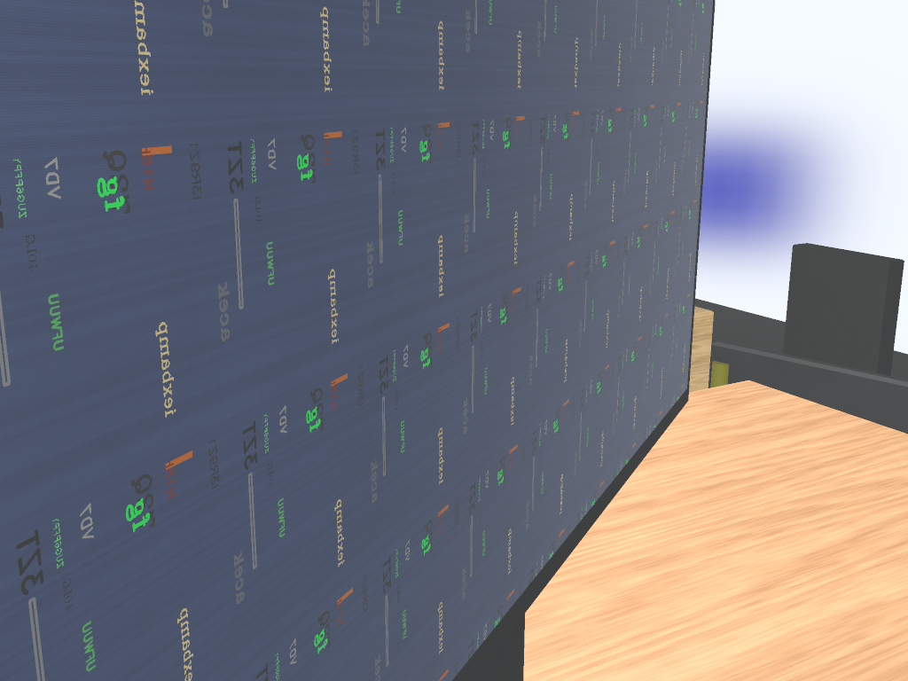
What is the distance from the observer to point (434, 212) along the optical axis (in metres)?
0.272

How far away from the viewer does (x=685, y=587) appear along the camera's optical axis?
26.87 inches

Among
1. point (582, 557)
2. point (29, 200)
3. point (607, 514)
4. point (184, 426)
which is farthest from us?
point (607, 514)

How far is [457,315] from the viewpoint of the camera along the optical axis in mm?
293

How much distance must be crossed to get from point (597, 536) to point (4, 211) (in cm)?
66.0

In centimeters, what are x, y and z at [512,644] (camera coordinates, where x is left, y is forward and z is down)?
(-2.4, 40.4, 12.4)

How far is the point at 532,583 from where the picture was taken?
38.8 centimetres

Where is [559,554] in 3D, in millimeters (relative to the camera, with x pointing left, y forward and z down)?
(-44, 416, 90)

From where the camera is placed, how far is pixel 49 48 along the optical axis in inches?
5.81

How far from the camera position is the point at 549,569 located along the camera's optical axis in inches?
15.99

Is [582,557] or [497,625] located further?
[582,557]

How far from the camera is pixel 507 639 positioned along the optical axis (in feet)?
1.304

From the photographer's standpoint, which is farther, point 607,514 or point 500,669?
point 607,514

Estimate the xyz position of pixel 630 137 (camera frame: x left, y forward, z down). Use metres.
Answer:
(-0.079, 0.443, -0.091)

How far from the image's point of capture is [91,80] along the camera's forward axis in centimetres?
15.6

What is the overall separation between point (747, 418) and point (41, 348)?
951 mm

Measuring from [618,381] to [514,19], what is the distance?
0.693 feet

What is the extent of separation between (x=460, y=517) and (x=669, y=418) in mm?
307

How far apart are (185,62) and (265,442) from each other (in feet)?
0.260

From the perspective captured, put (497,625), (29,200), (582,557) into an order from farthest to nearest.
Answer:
(582,557) → (497,625) → (29,200)

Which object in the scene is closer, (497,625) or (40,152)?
(40,152)

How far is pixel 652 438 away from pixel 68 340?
0.436 m

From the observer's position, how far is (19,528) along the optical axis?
0.501ft
